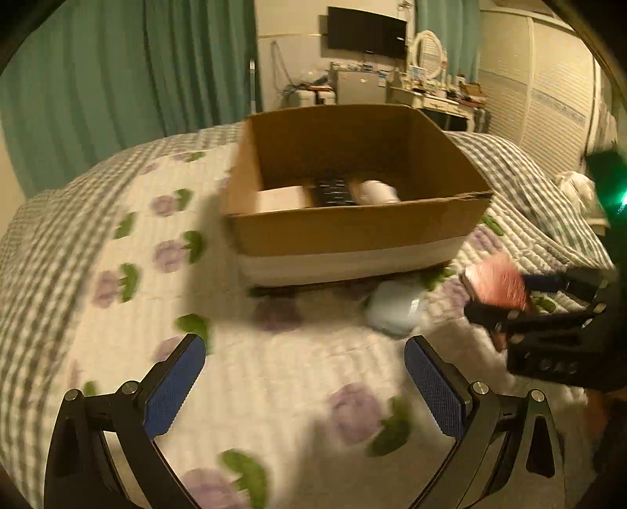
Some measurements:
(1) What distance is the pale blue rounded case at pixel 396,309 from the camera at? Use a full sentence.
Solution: The pale blue rounded case at pixel 396,309 has a depth from the camera of 20.4 cm.
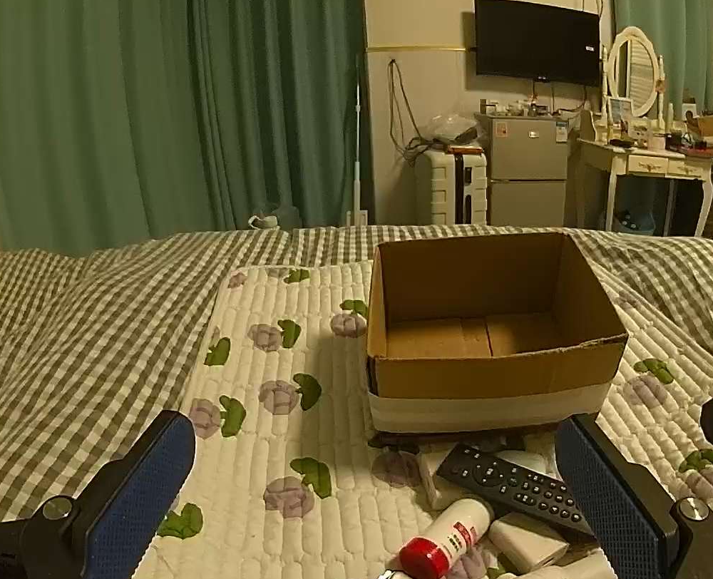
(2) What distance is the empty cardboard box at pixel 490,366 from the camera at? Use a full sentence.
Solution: The empty cardboard box at pixel 490,366 has a depth from the camera of 32.1 cm.
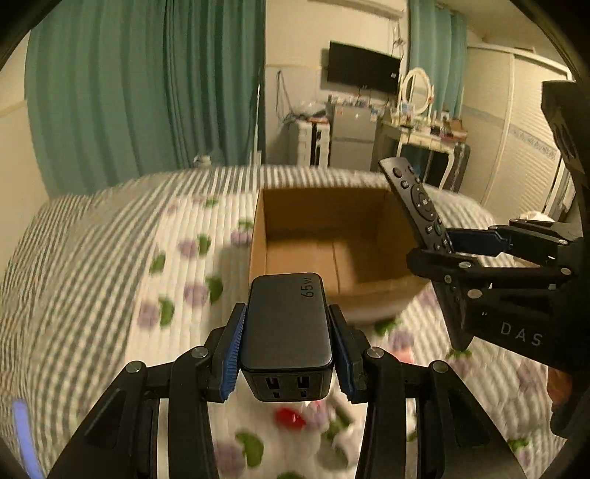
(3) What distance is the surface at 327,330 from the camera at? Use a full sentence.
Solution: The surface at 327,330 has a depth from the camera of 9.2 cm.
